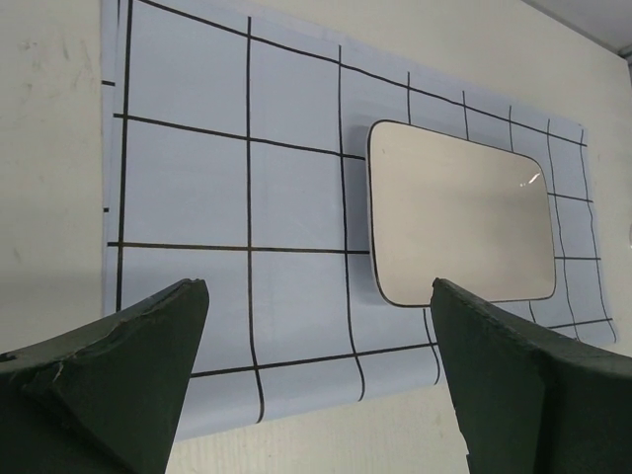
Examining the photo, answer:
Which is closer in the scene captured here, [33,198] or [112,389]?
[112,389]

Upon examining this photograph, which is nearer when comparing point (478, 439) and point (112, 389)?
point (112, 389)

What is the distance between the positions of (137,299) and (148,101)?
12.9cm

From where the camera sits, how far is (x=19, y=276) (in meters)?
0.207

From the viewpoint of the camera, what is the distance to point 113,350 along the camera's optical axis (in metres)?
0.084

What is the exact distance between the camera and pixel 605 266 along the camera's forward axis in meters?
0.538

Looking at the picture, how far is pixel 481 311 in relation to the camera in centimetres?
10.5

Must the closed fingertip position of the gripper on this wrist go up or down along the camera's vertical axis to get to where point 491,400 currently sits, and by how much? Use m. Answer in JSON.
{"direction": "down", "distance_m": 0.022}

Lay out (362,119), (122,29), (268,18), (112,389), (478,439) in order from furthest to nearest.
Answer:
1. (362,119)
2. (268,18)
3. (122,29)
4. (478,439)
5. (112,389)

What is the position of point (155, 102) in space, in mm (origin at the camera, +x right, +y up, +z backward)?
(-107, 92, -256)

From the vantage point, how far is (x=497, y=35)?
47.7 centimetres

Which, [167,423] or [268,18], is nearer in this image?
[167,423]

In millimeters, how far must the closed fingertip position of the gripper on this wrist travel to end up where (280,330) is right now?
138

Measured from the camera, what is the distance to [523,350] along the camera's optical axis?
0.081m

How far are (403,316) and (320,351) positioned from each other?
90 mm

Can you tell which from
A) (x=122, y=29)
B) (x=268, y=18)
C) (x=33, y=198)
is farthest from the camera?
(x=268, y=18)

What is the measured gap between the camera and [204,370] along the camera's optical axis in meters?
0.239

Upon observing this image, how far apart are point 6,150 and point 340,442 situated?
0.946 ft

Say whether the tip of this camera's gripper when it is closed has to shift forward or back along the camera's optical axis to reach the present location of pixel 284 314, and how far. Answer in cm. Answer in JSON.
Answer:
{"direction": "forward", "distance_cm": 13.1}

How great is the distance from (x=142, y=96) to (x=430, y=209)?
9.92 inches

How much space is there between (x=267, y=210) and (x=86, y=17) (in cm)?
16.8

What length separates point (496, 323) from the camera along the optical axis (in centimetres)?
9.6

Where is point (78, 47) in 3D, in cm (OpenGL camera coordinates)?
(-14.8, 12.0, -23.8)

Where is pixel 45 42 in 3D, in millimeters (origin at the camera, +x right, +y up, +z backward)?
(-162, 118, -229)

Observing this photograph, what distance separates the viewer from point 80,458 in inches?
2.95

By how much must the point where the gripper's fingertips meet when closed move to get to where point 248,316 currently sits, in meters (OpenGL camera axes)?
(-0.047, -0.034, -0.117)

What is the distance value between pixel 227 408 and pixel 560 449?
0.205 m
